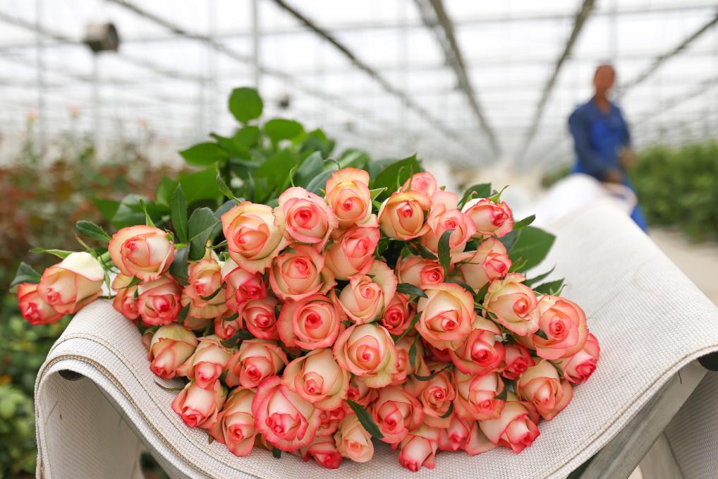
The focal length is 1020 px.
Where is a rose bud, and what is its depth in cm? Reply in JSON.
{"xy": [283, 415], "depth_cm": 79.4}
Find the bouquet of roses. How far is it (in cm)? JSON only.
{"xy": [341, 314], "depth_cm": 79.8}
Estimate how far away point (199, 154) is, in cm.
111.7
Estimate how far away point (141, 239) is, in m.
0.82
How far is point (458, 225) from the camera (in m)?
0.81
